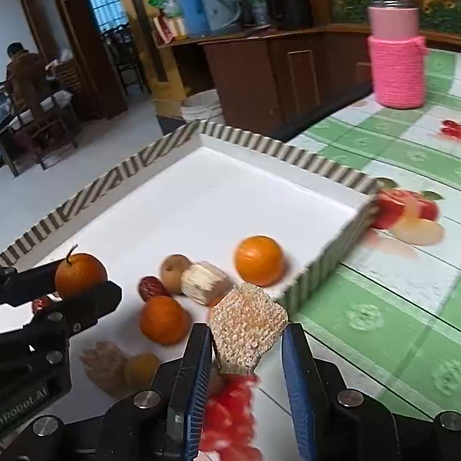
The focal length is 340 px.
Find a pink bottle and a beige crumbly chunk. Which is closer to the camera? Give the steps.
Pink bottle: pixel (397, 48), depth ~ 34.4 cm
Beige crumbly chunk: pixel (248, 320), depth ~ 11.8 cm
Compare the depths: 11.8 < 34.4
Answer: beige crumbly chunk
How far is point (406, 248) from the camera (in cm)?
23.4
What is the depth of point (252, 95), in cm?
148.1
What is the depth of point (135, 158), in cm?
32.5
